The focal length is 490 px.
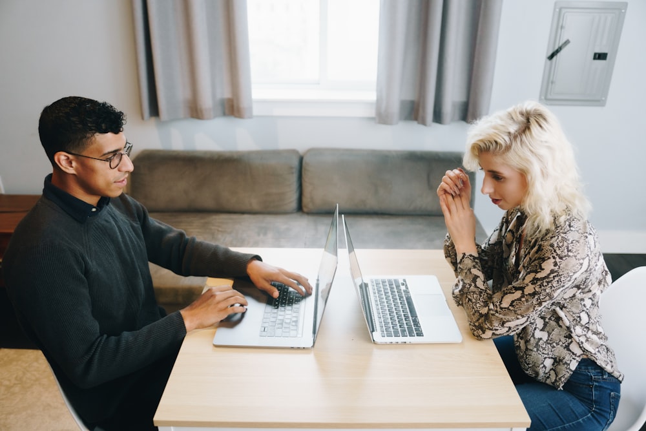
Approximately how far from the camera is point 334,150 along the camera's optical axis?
2756 mm

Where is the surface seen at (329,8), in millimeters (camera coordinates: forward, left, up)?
(2734, -34, 1151)

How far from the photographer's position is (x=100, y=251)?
1.29m

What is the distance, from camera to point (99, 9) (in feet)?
8.60

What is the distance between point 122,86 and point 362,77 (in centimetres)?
138

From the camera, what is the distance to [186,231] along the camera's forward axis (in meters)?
2.47

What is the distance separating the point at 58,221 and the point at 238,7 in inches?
64.9

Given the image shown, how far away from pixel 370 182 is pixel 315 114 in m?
0.51

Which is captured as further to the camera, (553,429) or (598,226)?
(598,226)

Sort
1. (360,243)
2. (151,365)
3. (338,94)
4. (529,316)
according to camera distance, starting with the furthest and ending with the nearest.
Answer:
(338,94)
(360,243)
(151,365)
(529,316)

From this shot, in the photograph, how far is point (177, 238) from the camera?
5.23 feet

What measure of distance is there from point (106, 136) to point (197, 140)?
5.42ft

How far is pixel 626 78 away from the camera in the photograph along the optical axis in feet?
8.92

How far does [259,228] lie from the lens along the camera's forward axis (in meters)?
2.53

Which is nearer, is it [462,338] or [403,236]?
[462,338]

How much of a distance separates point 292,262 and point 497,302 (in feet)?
2.12

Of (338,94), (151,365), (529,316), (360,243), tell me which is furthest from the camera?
(338,94)

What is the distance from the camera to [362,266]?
5.06 feet

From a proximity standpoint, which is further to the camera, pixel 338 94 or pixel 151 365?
pixel 338 94

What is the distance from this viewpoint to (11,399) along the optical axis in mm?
1973

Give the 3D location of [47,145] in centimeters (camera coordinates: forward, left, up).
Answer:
(122, 69, 17)

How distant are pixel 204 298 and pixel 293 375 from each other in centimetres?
34

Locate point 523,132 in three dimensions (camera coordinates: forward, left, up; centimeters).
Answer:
(123, -50, 21)
